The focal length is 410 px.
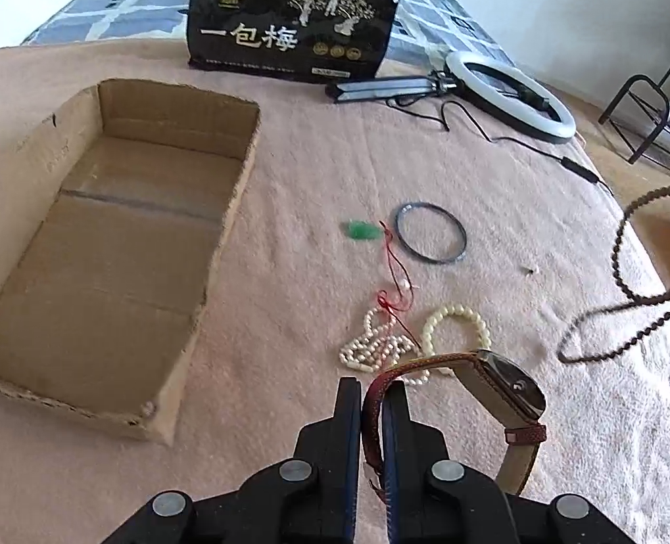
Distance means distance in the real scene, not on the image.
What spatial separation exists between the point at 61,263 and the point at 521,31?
6.431 feet

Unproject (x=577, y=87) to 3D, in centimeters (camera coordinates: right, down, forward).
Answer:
(126.3, -100.4, 171.8)

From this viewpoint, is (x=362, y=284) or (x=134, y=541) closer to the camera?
(x=134, y=541)

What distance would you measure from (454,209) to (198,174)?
0.240 meters

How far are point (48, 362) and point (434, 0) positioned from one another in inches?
49.47

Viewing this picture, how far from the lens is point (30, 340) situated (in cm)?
20.9

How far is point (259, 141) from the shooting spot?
1.225ft

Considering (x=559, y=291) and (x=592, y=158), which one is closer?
(x=559, y=291)

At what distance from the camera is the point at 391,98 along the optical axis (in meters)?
0.479

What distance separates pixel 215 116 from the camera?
1.035 feet

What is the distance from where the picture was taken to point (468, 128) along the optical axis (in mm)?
492

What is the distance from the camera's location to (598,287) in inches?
14.88

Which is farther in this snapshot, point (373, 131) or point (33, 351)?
point (373, 131)

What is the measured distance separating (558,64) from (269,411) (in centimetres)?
212.0

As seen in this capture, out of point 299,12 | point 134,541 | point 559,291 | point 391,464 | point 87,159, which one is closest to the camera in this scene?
point 134,541

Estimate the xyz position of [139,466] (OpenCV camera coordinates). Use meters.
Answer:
(-0.115, 0.110, 0.195)

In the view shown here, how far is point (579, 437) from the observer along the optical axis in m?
0.268

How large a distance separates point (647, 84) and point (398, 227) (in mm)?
2107

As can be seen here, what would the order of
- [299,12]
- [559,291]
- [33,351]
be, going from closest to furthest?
[33,351] < [559,291] < [299,12]

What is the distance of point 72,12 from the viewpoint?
52.7 centimetres

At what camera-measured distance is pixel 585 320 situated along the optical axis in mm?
343

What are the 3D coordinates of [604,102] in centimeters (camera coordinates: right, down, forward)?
(148.2, -98.0, 176.3)

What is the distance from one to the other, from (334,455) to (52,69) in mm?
551
